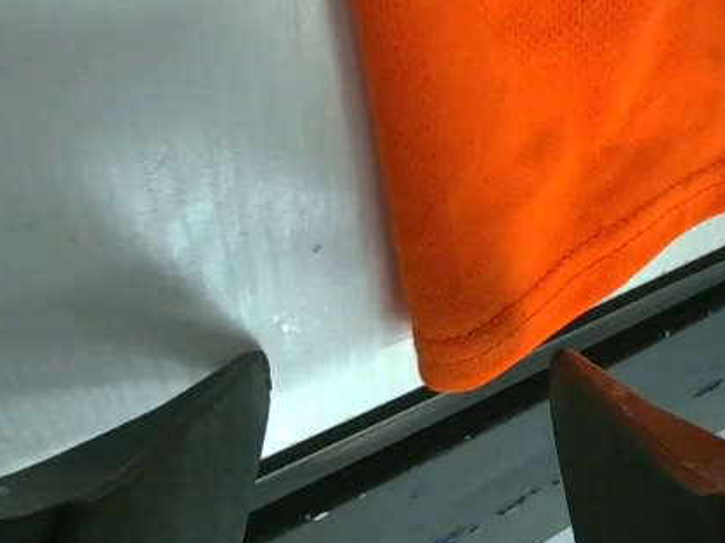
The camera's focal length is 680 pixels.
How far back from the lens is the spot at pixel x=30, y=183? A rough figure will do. roughly 4 in
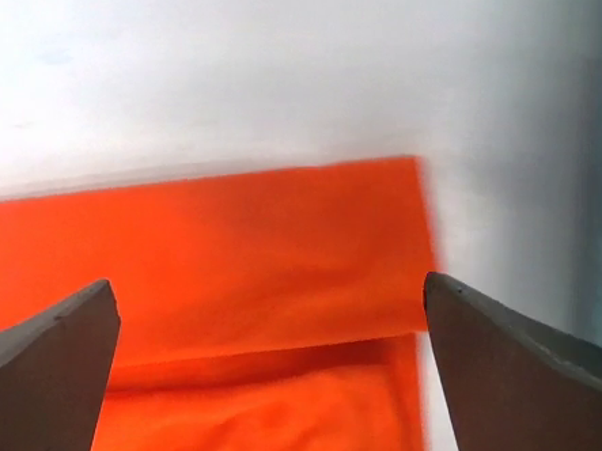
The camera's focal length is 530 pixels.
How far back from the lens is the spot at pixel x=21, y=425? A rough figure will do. roughly 4 in
